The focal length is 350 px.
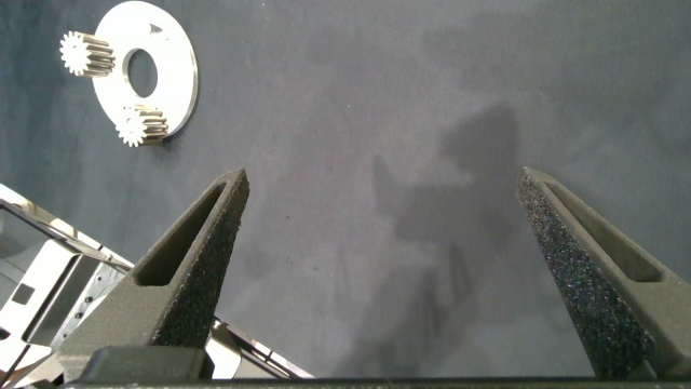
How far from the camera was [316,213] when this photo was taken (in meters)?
0.340

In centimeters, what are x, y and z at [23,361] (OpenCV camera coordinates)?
(-50.4, 25.7, 53.9)

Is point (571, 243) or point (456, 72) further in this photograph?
point (456, 72)

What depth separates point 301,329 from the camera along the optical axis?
374 millimetres

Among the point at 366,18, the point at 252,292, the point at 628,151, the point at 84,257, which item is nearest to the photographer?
the point at 628,151

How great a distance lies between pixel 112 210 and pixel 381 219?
341mm

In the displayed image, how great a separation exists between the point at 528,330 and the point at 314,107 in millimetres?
269

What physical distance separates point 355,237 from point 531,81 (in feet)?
0.636

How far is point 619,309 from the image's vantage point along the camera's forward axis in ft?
0.250

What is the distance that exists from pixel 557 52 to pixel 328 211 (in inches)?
8.82

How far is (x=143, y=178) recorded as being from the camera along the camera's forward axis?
40.5 centimetres

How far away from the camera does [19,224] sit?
1.830 feet

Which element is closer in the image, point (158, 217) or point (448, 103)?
point (448, 103)

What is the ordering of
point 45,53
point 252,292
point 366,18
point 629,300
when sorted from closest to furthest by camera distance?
point 629,300 < point 366,18 < point 252,292 < point 45,53

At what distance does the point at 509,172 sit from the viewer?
0.909 ft

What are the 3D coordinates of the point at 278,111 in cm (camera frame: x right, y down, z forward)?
(-6.9, -7.8, 33.2)

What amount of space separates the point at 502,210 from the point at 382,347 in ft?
0.580

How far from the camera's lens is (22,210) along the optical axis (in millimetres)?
568

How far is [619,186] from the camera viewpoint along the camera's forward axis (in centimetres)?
25.5

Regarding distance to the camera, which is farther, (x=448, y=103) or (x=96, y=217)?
(x=96, y=217)

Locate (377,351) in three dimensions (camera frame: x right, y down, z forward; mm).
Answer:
(27, 156, 348)

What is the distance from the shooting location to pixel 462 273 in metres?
0.306

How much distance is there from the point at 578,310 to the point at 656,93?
0.230m
